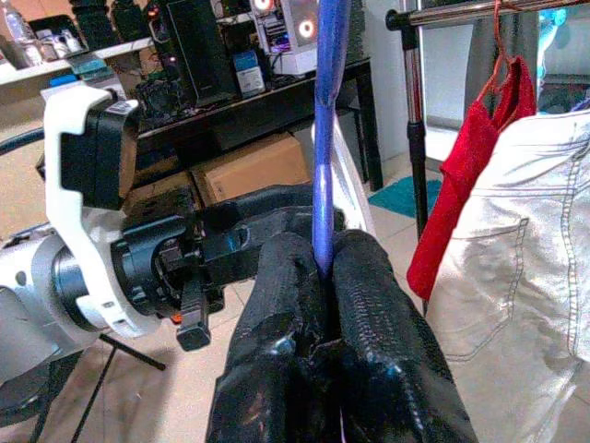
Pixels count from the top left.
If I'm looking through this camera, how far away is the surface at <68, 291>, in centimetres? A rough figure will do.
About 17 centimeters.
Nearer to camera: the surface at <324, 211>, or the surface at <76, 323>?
The surface at <324, 211>.
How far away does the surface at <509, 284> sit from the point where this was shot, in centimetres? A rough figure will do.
About 39 centimeters.
